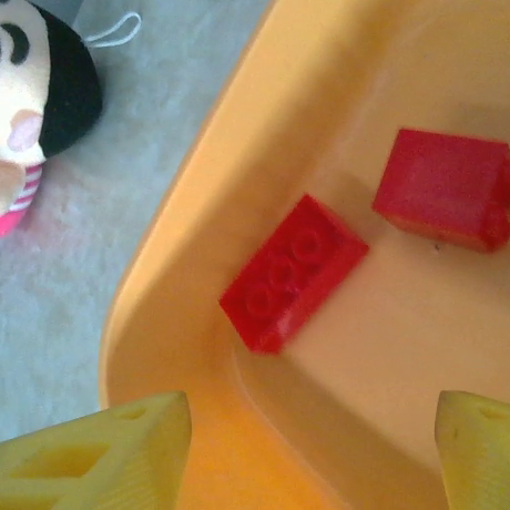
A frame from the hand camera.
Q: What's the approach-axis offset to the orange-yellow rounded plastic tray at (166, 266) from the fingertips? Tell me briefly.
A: 8.8 cm forward.
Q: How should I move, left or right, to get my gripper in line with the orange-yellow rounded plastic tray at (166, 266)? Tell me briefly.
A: Left, no doubt.
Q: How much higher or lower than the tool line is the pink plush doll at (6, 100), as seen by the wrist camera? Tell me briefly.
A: About 4.0 cm up.
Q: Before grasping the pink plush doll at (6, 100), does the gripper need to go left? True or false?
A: True.
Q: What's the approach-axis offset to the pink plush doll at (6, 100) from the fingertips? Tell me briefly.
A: 20.5 cm in the pointing direction.
